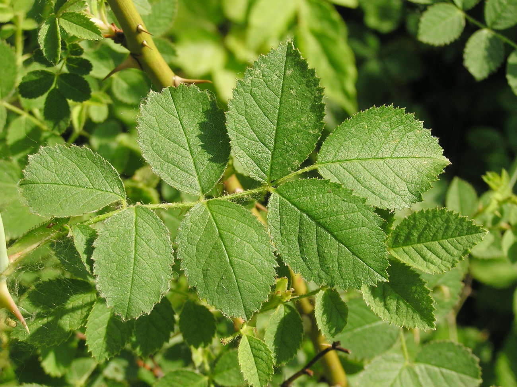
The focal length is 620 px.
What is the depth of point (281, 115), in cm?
12.3
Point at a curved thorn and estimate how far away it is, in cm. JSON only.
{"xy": [124, 65], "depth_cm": 13.6}
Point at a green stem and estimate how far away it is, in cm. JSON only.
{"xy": [403, 345], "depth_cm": 16.1}
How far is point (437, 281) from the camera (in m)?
0.159
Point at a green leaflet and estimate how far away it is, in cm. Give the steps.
Position in the image: (275, 114)
Opposite edges: (261, 180), (289, 42)
Size in the image = √((289 - 261)² + (180 - 42)²) = 141 px
Real size ≈ 2.8 cm
Depth = focal length × real size / size in the image = 620 × 2.8 / 141 = 12.3 cm
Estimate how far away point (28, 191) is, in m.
0.119
